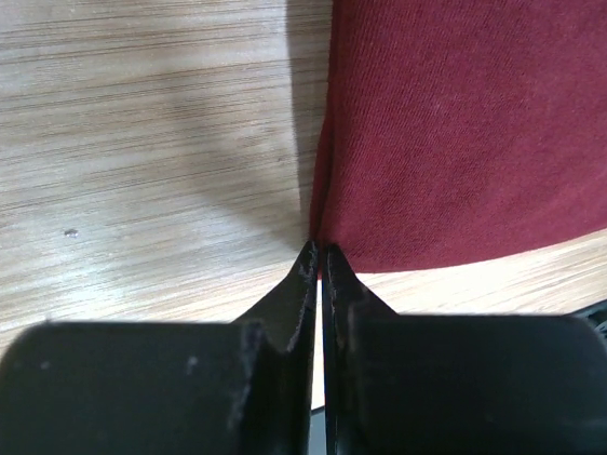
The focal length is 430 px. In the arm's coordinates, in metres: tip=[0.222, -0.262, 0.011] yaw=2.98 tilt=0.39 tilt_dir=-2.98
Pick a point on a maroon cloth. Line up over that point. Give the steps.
Maroon cloth: at (499, 123)
Spot straight below the gripper: (319, 245)
Offset right in the image: about 0.053 m
Offset up in the image: about 0.046 m
Image right, in the arm's axes = (cos(yaw), sin(yaw)) = (cos(2.98), sin(2.98)) = (-0.987, 0.161)
Image up, in the arm's axes = (-sin(yaw), cos(yaw)) = (-0.161, -0.987)
Move = offset right * image right + offset up * image up = 0.053 * (-0.987, 0.161) + 0.046 * (-0.161, -0.987) = (-0.060, -0.037) m
New position = tip + move = (0.222, -0.262) + (-0.060, -0.037) = (0.162, -0.299) m
Length of the move = sqrt((-0.060)^2 + (-0.037)^2) = 0.070 m
Lined up to begin with (within 0.02 m)? 0.070 >= 0.02, so no
